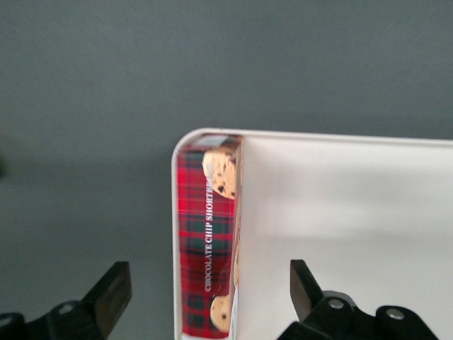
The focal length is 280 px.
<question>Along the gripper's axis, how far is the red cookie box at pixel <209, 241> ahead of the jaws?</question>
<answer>~0.4 in.</answer>
